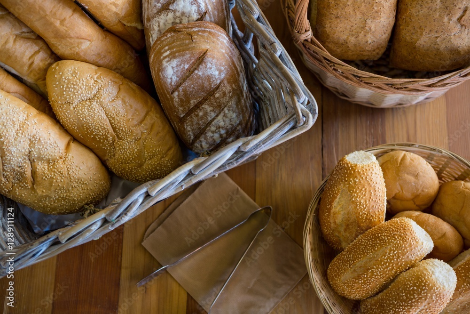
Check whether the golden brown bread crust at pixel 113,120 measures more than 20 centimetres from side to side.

no

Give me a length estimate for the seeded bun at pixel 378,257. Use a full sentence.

The span of the seeded bun at pixel 378,257 along its longest direction is 15.9 centimetres.

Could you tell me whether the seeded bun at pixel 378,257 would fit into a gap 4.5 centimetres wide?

no

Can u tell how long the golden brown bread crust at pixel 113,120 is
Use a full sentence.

In real life, the golden brown bread crust at pixel 113,120 is about 25.1 centimetres long.

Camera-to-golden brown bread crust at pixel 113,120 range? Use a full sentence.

The range from the camera to the golden brown bread crust at pixel 113,120 is 85.8 centimetres.

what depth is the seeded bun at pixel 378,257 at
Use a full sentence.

The picture puts the seeded bun at pixel 378,257 at a depth of 80.9 centimetres.

